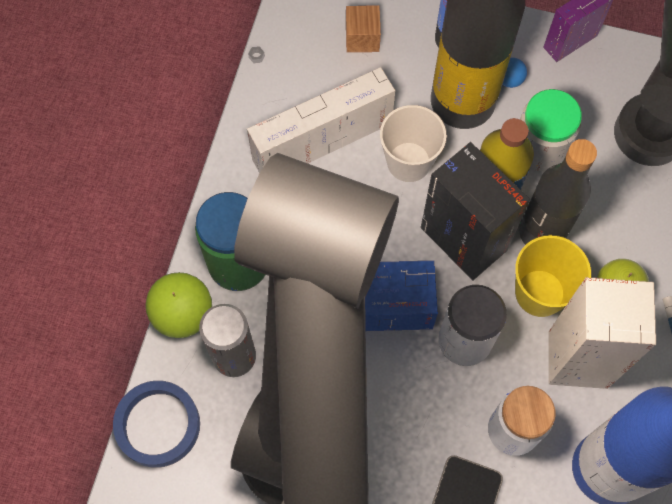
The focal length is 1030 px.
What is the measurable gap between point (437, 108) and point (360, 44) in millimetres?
139

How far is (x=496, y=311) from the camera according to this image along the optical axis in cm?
114.6

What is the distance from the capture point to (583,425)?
4.015 ft

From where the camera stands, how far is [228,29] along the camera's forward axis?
2.297 m

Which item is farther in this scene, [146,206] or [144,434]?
[146,206]

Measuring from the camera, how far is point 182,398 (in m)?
1.212

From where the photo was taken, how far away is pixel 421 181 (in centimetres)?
133.5

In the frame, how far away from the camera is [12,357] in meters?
2.036

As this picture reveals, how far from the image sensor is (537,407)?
1.118 meters

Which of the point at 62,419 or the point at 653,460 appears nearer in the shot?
the point at 653,460

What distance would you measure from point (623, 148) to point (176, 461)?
69.0 centimetres

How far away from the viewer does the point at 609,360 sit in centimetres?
111.9

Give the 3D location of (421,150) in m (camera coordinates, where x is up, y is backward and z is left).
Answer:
(0.133, -1.346, -0.112)

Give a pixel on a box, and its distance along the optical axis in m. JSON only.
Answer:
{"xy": [575, 26], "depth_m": 1.324}

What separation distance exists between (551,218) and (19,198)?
132.3 centimetres

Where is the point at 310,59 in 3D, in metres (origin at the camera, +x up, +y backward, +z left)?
(0.261, -1.399, 0.035)

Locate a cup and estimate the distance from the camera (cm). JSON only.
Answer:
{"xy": [549, 274], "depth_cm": 128.6}

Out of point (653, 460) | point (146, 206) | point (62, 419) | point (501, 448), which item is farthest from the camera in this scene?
point (146, 206)

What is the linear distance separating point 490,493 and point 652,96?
1.655 feet
